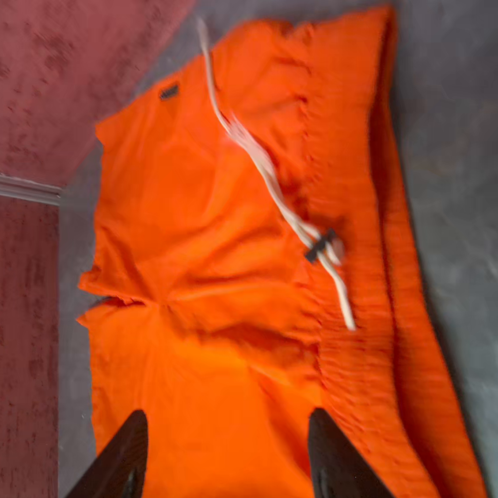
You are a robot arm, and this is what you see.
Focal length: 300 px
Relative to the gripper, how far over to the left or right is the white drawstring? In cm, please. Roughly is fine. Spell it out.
Right by six centimetres.

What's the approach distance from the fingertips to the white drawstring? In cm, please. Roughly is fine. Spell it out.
Thirteen centimetres.

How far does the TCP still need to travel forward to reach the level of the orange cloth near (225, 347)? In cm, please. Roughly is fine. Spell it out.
Fourteen centimetres.

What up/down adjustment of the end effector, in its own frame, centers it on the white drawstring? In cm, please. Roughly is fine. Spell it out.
Up by one centimetre.

